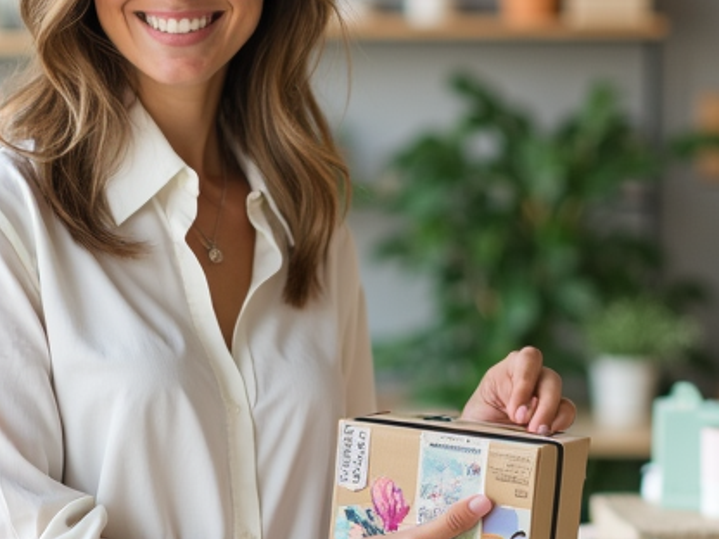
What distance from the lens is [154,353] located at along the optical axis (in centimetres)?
148

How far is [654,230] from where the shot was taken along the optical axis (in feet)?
16.0

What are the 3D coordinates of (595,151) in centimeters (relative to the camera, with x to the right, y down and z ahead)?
(54, -27, 423)

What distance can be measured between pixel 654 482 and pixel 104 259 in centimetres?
124

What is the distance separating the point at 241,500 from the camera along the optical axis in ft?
4.96

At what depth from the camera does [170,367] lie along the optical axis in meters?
1.48

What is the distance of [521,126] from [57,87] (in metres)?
2.76

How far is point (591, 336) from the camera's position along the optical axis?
4.26 meters

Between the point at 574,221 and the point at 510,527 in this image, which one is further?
the point at 574,221

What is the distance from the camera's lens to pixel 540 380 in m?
1.65

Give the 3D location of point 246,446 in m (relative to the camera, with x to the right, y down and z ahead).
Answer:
(-0.10, 0.15, 1.53)

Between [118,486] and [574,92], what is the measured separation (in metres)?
3.56

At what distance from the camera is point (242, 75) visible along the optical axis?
1738 millimetres

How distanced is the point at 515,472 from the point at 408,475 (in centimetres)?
9

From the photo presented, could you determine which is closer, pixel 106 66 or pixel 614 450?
pixel 106 66

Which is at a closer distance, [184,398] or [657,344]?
[184,398]

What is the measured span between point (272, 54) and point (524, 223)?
2.62 m

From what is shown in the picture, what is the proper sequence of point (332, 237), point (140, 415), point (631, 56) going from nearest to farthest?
1. point (140, 415)
2. point (332, 237)
3. point (631, 56)

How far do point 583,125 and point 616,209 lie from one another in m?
0.63

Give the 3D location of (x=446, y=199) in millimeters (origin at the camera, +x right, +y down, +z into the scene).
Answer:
(200, -161, 4188)

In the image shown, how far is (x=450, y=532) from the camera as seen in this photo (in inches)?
57.5

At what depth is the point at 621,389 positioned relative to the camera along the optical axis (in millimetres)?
4276

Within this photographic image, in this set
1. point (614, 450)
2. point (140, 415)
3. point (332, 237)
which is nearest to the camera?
point (140, 415)
